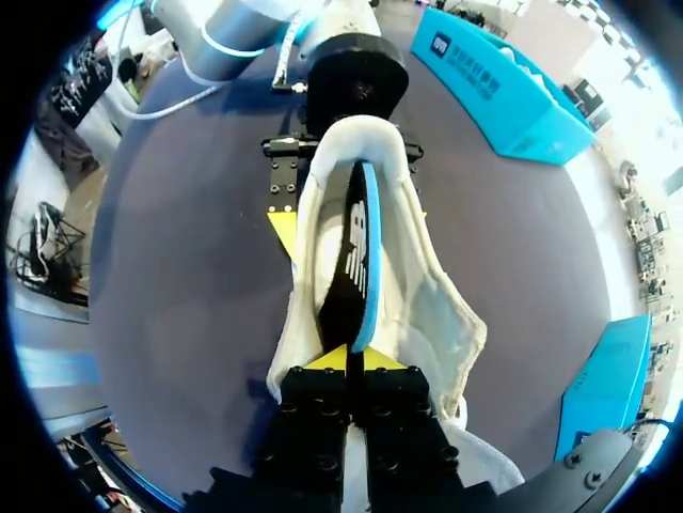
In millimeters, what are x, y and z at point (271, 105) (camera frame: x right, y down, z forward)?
(-116, -214, 235)

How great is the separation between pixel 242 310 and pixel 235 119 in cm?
24.5

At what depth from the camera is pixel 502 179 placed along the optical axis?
0.264 m

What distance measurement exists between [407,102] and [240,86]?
0.882ft

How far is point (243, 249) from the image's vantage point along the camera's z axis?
18.6 cm

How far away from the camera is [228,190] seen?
0.197 m

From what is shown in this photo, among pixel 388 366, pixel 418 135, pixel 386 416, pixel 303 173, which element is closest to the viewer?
pixel 386 416

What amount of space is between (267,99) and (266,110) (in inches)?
1.12

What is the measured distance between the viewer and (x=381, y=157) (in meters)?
0.106

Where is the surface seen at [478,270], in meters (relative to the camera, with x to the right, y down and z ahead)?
(0.132, 0.009, 0.218)

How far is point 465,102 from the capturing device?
287 mm

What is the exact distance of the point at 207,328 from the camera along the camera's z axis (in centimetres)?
16.2

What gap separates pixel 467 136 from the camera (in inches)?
10.83

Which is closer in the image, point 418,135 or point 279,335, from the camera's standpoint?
point 279,335

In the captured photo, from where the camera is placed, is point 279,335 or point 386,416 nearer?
point 386,416

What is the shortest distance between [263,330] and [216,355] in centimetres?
5.3

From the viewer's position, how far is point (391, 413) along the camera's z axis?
6.4 cm

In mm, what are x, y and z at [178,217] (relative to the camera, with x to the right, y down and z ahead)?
(-190, -48, 181)

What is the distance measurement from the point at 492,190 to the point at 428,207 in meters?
0.117

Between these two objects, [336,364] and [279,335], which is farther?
[279,335]

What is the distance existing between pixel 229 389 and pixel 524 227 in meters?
0.396

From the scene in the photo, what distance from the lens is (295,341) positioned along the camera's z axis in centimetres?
9.8

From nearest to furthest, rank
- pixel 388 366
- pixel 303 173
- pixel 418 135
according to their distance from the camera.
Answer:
pixel 388 366, pixel 303 173, pixel 418 135
